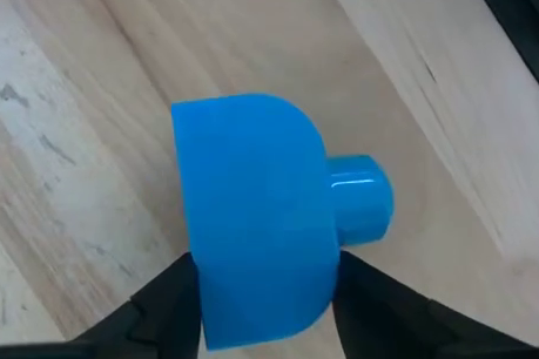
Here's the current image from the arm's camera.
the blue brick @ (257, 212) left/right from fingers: left by 0.3 centimetres
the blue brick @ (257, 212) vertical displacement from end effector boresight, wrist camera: up by 2.0 centimetres
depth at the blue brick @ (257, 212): 9.4 centimetres
